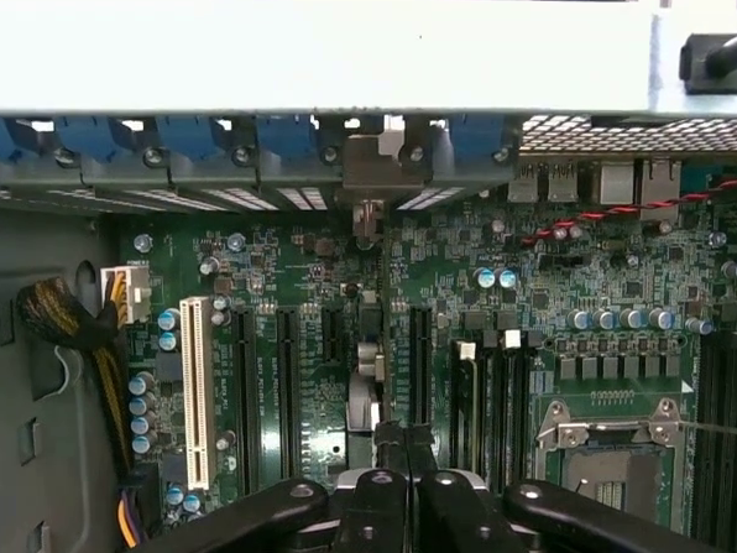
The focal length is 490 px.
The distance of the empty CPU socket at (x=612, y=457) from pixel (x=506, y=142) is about 0.19 m.
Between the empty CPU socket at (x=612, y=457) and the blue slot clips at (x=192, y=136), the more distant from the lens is the empty CPU socket.
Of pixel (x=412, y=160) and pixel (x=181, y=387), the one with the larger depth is pixel (x=181, y=387).
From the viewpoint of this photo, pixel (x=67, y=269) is 0.19 m away.
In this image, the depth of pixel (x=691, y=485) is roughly 0.24 m.
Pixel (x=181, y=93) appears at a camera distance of 0.07 m.
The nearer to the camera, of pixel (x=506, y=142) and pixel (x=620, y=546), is pixel (x=620, y=546).
